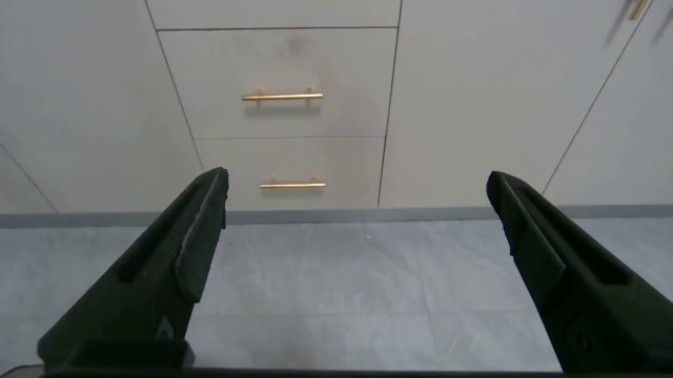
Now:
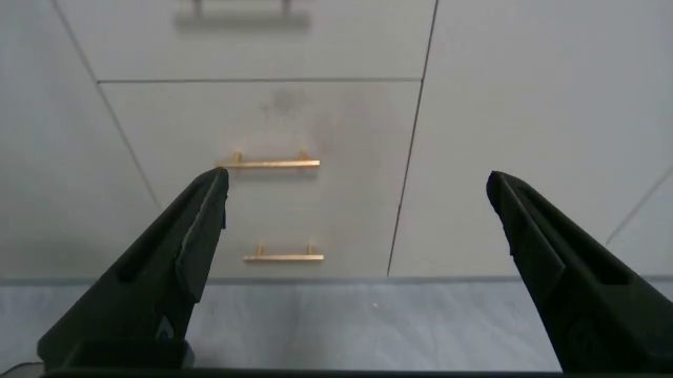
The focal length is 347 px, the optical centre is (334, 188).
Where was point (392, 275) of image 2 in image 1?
[382, 206]
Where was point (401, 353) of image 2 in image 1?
[389, 266]
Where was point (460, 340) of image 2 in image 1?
[437, 256]
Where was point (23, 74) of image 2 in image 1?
[108, 22]
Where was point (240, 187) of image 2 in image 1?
[259, 120]
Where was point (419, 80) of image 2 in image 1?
[395, 27]
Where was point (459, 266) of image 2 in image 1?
[437, 200]
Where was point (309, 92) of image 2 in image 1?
[314, 37]
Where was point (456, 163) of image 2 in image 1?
[428, 98]
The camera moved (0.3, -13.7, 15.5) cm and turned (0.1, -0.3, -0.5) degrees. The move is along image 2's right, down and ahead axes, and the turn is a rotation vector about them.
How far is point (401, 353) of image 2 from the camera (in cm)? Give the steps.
In image 1: (389, 266)
Lens distortion: small
Corrected for the turn = (389, 266) rotated by (-0.1, 0.3, 0.5) degrees = (390, 267)
Parallax in y = 267 - 353 = -86 px
Pixels from centre = 267 - 188 = 79 px
Depth = (focal length * move down - pixels from centre * move ahead) / parallax = (347 * (-13.7) - 79 * 15.5) / (-86) = (-4753.9 - 1224.5) / (-86) = -5978.4 / (-86) = 69.5 cm
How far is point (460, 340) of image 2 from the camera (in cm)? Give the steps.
In image 1: (437, 256)
Lens distortion: small
Corrected for the turn = (437, 256) rotated by (-0.1, 0.3, 0.5) degrees = (438, 258)
Parallax in y = 258 - 340 = -82 px
Pixels from centre = 258 - 188 = 70 px
Depth = (focal length * move down - pixels from centre * move ahead) / parallax = (347 * (-13.7) - 70 * 15.5) / (-82) = (-4753.9 - 1085) / (-82) = -5838.9 / (-82) = 71.2 cm
